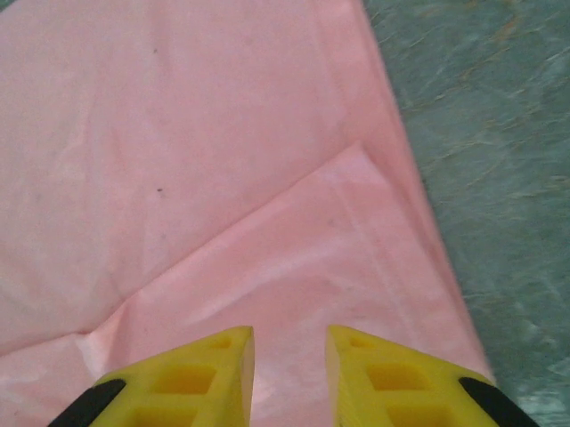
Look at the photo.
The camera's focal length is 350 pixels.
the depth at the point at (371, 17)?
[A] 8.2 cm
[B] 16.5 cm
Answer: [B]
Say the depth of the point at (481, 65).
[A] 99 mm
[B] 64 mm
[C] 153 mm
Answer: [C]
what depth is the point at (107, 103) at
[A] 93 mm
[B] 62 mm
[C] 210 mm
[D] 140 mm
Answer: [C]
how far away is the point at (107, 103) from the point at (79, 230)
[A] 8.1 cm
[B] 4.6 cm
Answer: [A]
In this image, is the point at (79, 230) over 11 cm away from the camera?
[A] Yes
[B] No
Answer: [A]
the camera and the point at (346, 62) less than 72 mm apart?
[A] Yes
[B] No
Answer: [B]
